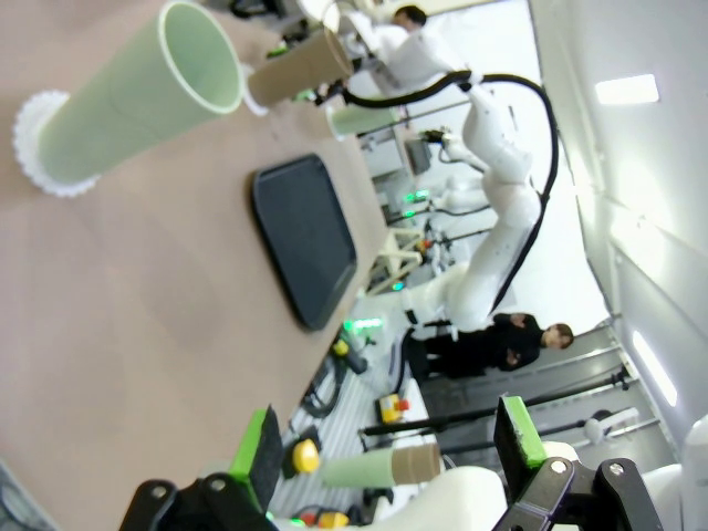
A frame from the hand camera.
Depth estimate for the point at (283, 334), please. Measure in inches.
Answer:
About 21.5 inches.
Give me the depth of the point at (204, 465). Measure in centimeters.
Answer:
About 34.2 centimeters.
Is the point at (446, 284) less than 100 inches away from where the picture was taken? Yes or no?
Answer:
Yes.
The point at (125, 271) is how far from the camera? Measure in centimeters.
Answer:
About 31.5 centimeters.
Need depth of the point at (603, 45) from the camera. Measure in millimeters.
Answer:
About 2347 millimeters.
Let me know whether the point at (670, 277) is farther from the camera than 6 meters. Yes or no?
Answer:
No.
